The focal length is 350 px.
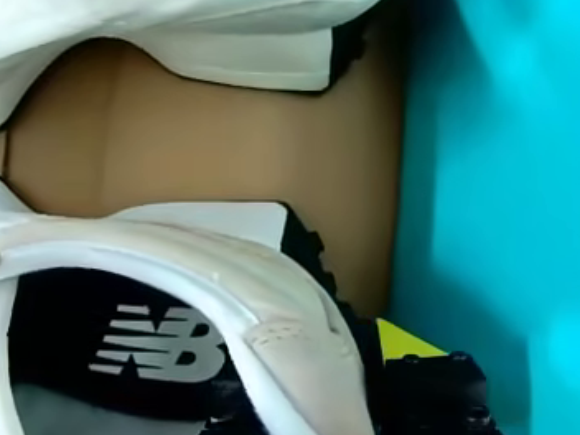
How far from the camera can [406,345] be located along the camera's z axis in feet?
0.313

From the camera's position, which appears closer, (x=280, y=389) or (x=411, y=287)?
(x=280, y=389)

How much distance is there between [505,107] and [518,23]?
1.15 inches

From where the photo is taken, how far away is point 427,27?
0.139 m

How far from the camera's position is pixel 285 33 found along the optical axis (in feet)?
0.355

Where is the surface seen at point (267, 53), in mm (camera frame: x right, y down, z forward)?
(-10, -62, 122)

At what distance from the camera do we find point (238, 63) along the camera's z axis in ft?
0.425

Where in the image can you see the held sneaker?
[124, 277]

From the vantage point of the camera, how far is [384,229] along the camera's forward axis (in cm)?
16.8

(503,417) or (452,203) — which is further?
(452,203)

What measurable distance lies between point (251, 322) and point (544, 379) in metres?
0.079

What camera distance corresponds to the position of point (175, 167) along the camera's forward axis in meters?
0.150

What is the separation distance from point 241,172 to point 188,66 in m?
0.052

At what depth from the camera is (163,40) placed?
11.5 cm

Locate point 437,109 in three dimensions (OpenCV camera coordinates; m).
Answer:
(0.062, -0.046, 0.133)

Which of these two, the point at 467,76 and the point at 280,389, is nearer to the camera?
the point at 280,389

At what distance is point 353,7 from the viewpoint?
0.093 meters

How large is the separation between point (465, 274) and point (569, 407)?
2.43 inches
